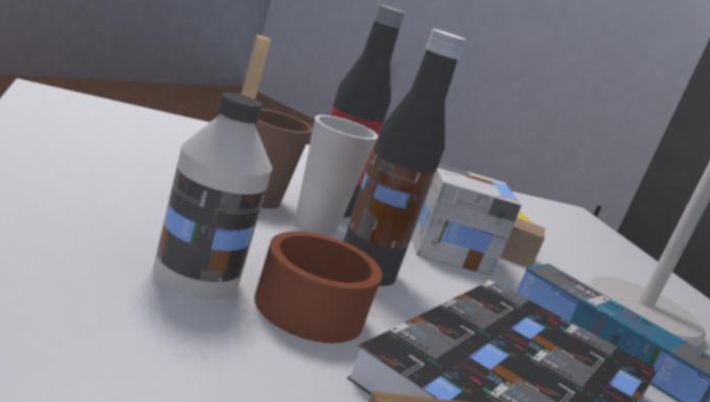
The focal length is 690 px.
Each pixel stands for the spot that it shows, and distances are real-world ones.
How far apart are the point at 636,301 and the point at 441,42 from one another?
39.8 centimetres

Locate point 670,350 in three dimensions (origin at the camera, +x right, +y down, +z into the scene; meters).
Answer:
(0.275, 0.131, 0.613)

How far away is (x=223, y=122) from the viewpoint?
495 millimetres

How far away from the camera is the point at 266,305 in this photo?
0.52 meters

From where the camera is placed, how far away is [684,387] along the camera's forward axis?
606 millimetres

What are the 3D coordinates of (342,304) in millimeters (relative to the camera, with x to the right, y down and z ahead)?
(-10, 76, 506)

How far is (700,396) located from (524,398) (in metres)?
0.22

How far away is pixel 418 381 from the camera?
0.45 metres

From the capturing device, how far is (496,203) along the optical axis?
28.52 inches

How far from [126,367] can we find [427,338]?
21.7 cm

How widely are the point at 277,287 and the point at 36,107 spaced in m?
0.47

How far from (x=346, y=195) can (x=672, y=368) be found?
1.099 ft

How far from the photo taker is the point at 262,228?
0.68 meters

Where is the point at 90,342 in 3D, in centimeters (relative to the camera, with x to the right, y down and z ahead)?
(-16.6, 8.9, 42.6)

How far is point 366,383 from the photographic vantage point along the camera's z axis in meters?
0.47

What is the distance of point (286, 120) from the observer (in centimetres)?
75.5

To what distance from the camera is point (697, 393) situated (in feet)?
1.97
